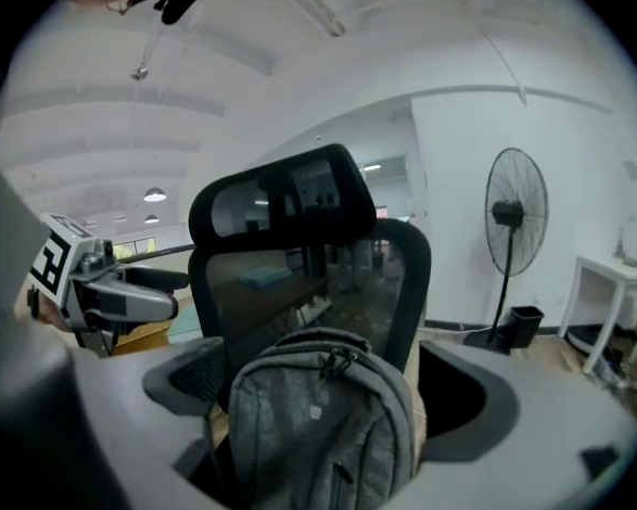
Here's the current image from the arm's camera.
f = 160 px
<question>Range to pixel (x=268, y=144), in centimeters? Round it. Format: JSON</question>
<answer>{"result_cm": 199}</answer>
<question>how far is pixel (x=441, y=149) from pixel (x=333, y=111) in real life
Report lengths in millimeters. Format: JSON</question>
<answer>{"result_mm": 1110}</answer>
